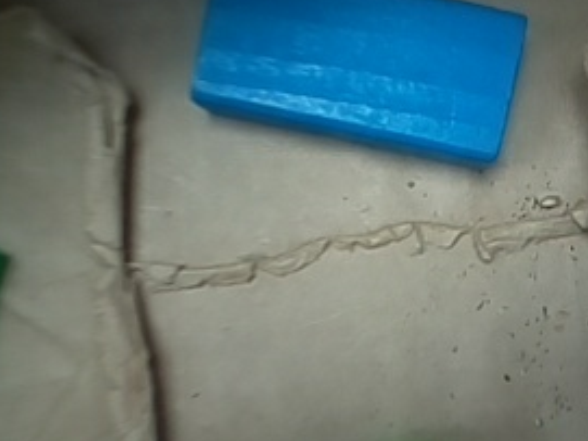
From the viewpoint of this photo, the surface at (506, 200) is 15.6 centimetres away.
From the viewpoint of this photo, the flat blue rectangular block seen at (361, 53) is 14.5 centimetres away.
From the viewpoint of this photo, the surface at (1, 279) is 16.0 centimetres away.
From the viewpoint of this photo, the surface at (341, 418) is 15.3 centimetres away.
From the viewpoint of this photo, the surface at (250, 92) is 14.7 centimetres away.
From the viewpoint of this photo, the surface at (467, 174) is 15.7 centimetres away.
